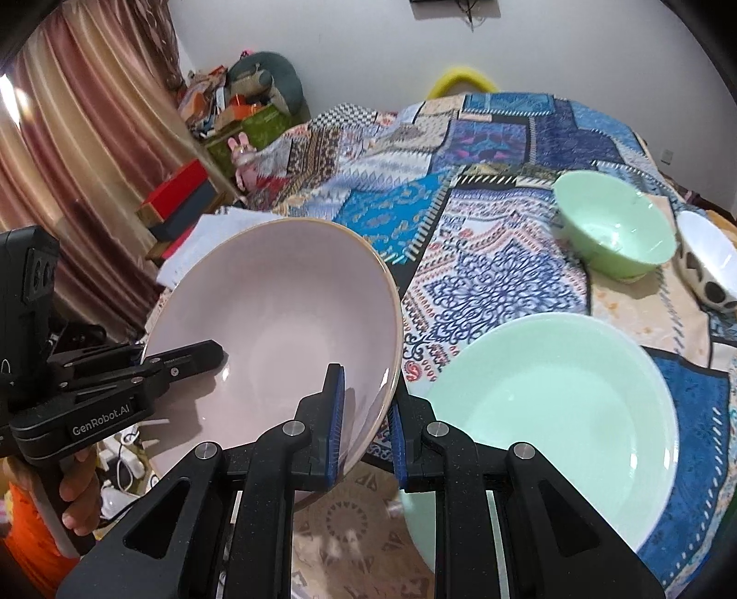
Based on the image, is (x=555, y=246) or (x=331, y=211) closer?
(x=555, y=246)

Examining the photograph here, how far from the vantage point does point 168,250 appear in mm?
733

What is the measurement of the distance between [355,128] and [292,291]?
84.1 centimetres

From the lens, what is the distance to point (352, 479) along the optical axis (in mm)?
167

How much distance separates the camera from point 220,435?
13.7 cm

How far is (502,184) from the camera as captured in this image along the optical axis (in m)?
0.303

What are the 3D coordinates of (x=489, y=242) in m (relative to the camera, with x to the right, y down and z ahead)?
(0.132, -0.066, 0.265)

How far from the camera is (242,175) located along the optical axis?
34.95 inches

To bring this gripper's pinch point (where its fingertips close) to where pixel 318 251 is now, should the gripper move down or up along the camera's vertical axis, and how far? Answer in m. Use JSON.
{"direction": "up", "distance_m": 0.066}

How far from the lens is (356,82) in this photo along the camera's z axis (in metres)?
1.196

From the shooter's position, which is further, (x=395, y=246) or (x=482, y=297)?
(x=395, y=246)

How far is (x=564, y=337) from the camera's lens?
0.518 ft

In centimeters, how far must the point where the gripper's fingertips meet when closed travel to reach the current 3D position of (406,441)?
5.6

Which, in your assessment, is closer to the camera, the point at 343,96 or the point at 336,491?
the point at 336,491

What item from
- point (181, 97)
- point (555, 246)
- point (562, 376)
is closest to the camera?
point (562, 376)

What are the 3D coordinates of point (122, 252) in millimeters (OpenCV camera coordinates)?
(-1251, -283, 1089)

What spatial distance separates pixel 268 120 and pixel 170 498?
1.648 meters

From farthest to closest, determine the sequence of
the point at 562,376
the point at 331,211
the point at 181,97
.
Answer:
the point at 181,97 → the point at 331,211 → the point at 562,376

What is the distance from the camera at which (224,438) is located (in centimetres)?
13.5

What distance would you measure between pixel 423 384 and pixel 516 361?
7.0cm

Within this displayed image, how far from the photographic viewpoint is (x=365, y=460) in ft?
0.577

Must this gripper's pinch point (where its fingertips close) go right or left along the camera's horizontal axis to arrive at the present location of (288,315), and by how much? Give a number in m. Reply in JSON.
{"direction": "left", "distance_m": 0.045}

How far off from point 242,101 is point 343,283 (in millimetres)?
1653

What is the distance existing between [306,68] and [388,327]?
5.741ft

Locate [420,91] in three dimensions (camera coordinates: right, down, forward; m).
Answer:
(0.309, -1.111, 1.142)

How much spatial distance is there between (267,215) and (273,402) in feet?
1.903

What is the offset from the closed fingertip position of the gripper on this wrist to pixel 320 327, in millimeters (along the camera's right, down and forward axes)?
(-24, -25, 30)
